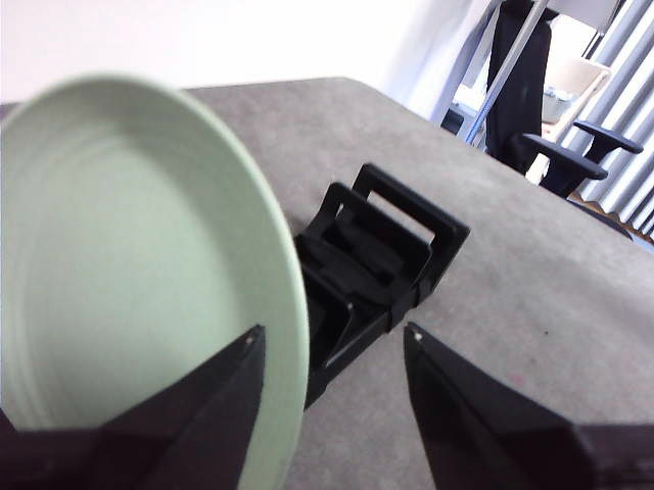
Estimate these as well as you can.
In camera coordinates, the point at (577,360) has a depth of 17.4 in.
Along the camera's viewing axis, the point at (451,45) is 47.6 in out.
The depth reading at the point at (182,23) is 22.2 in.
